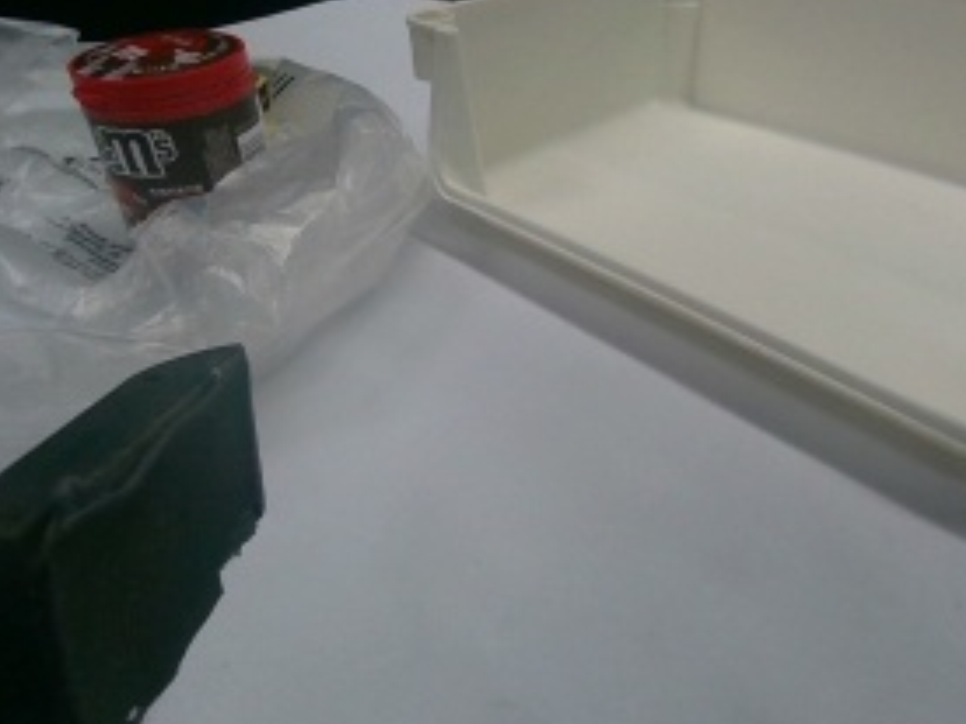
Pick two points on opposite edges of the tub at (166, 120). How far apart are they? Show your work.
Physical size: about 6.5 cm
Edges: (97, 140), (258, 73)
Size in the image = sqrt((258 - 97)^2 + (140 - 73)^2) = 174 px
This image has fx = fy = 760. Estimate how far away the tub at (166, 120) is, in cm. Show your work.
Distance from the camera = focal length * physical size / size in the image = 760 * 6.5 / 174 = 28.4 cm
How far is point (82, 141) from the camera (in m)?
0.410
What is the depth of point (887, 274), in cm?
29.2
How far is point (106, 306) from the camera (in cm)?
26.1
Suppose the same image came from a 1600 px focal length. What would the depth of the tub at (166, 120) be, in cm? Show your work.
Distance from the camera = focal length * physical size / size in the image = 1600 * 6.5 / 174 = 59.8 cm
